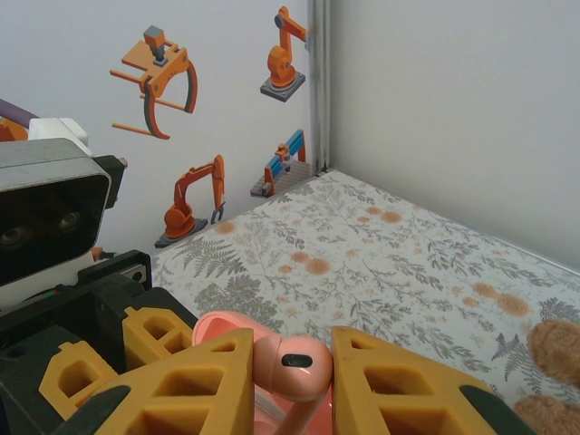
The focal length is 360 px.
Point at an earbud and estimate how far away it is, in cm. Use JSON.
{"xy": [293, 367], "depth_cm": 8.2}
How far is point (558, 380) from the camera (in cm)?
35.3
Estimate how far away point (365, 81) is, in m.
0.797
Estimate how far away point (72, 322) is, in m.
0.149
